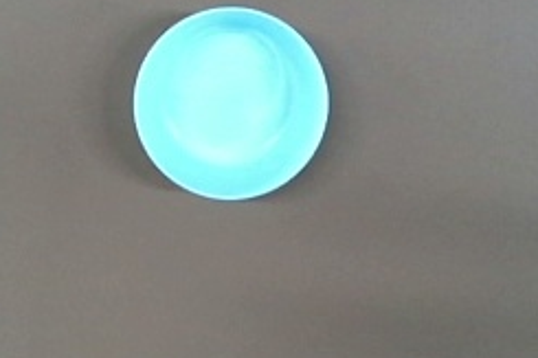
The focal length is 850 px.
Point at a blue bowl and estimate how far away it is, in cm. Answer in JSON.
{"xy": [231, 84], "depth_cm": 56.2}
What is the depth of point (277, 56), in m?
0.555
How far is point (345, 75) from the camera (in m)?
0.566
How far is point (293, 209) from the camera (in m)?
0.582
